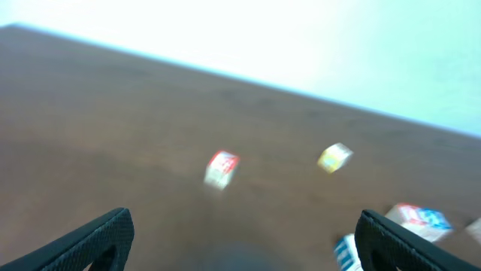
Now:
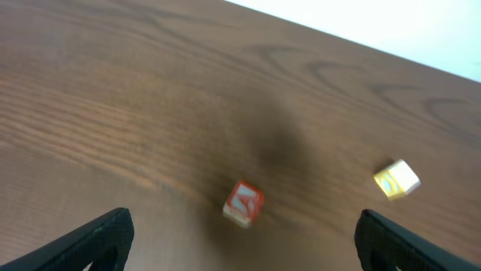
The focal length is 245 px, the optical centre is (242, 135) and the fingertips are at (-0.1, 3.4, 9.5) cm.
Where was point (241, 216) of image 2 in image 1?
[219, 175]
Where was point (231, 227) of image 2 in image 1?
[211, 192]
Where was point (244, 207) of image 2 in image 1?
[222, 167]
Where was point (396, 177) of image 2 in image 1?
[334, 152]
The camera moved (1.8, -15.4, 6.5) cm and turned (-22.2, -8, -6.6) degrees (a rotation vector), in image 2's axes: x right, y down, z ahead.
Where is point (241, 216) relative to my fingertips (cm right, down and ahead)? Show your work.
Match in image 1: (219, 175)
Lens distortion: small
Without the rotation = (219, 175) rotated by (22.2, 8, 6.6) degrees = (255, 78)
Shift in y = 78 - 216 = -138 px
Pixels from centre = 78 - 135 = -57 px
Depth = (focal length * move down - pixels from centre * move ahead) / shift = (245 * (-15.4) - (-57) * 6.5) / (-138) = (-3773 - (-370.5)) / (-138) = -3402.5 / (-138) = 24.7 cm
Right of the camera = (x - centre x) * depth / focal length = (241 - 242) * 24.7 / 245 = -0.1 cm
Down from the camera = (y - centre y) * depth / focal length = (216 - 135) * 24.7 / 245 = 8.2 cm
From the fingertips = (right, down, depth) - fingertips = (-0.1, 8.2, 24.7) - (-0.1, 3.4, 9.5) = (0.0, 4.8, 15.2) cm
Between the fingers? no
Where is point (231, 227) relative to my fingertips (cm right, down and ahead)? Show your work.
Match in image 1: (211, 192)
Lens distortion: small
Without the rotation = (211, 192) rotated by (22.2, 8, 6.6) degrees = (245, 94)
Shift in y = 94 - 227 = -133 px
Pixels from centre = 94 - 135 = -41 px
Depth = (focal length * move down - pixels from centre * move ahead) / shift = (245 * (-15.4) - (-41) * 6.5) / (-133) = (-3773 - (-266.5)) / (-133) = -3506.5 / (-133) = 26.4 cm
Right of the camera = (x - centre x) * depth / focal length = (231 - 242) * 26.4 / 245 = -1.2 cm
Down from the camera = (y - centre y) * depth / focal length = (227 - 135) * 26.4 / 245 = 9.9 cm
From the fingertips = (right, down, depth) - fingertips = (-1.2, 9.9, 26.4) - (-0.1, 3.4, 9.5) = (-1.1, 6.5, 16.9) cm
Between the fingers? no
